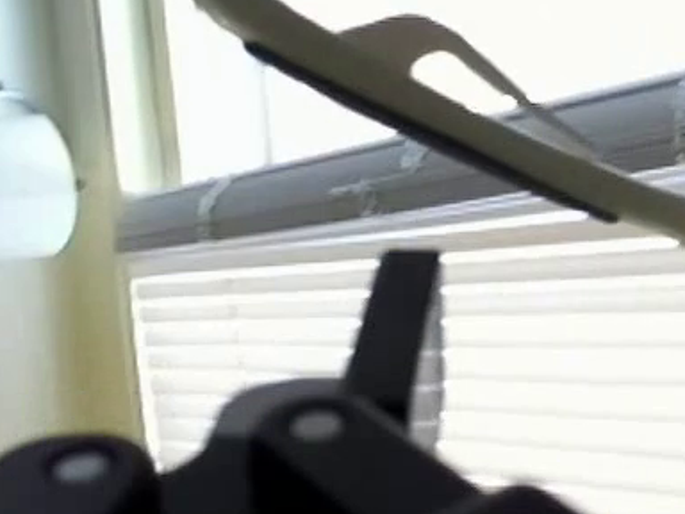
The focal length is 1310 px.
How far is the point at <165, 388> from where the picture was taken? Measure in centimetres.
125.4 centimetres
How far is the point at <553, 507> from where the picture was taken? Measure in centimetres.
9.7 centimetres
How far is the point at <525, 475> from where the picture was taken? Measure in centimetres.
86.7 centimetres
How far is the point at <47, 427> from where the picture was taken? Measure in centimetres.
132.2 centimetres
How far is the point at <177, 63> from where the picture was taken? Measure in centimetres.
129.4 centimetres
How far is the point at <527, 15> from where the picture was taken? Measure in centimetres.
88.1 centimetres
